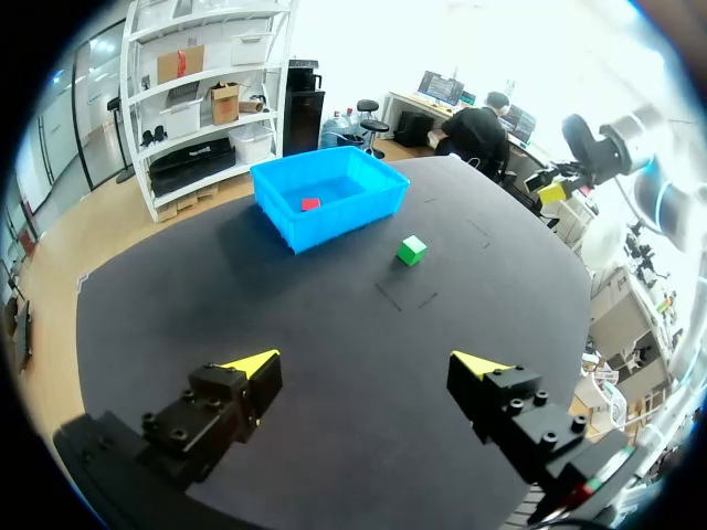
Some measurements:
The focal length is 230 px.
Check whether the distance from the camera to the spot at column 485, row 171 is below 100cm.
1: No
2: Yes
1
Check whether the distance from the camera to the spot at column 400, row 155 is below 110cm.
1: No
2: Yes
1
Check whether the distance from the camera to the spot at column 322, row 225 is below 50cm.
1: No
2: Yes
2
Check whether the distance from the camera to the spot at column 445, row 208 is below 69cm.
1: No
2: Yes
2
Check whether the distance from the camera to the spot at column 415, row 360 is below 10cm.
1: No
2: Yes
1
